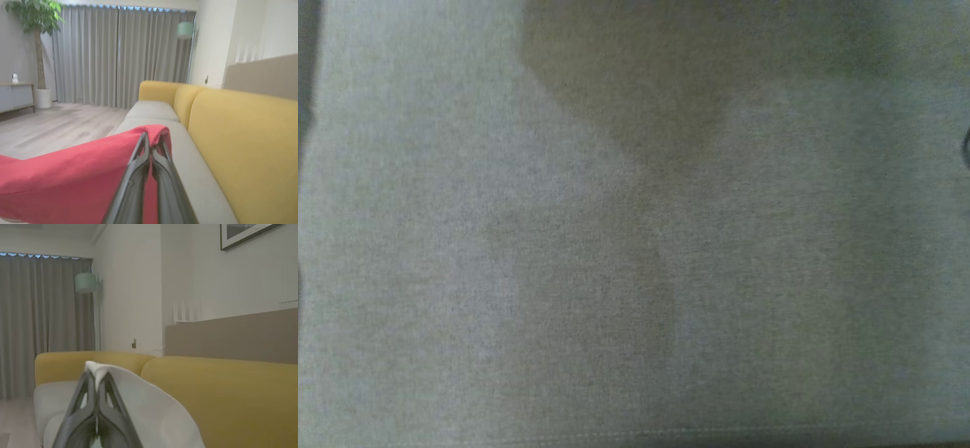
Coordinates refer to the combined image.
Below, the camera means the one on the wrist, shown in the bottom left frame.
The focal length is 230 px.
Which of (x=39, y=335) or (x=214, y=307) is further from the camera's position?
(x=39, y=335)

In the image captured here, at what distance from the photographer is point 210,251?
185.2 centimetres

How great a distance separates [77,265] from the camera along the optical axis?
3478 mm

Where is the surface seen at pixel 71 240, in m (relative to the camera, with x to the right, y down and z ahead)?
(-1.128, -1.416, 3.419)

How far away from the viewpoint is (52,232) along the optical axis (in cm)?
323.0

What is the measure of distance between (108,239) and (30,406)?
7.565ft

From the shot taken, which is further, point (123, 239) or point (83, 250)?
point (83, 250)

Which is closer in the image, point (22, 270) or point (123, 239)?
point (123, 239)

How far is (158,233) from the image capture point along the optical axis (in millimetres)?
1930

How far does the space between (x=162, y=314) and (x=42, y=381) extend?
1.52 meters

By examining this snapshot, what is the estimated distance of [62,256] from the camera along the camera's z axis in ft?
11.11

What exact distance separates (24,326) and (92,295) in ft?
3.73

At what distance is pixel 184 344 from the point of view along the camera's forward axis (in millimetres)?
1653

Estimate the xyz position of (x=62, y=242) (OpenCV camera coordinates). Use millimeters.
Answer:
(-1247, -1377, 3355)

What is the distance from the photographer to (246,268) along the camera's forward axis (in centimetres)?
159.0

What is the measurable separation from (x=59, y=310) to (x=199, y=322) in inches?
95.95

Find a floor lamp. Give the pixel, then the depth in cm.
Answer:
(86, 283), 301.9 cm

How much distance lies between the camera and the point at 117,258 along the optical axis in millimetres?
2696
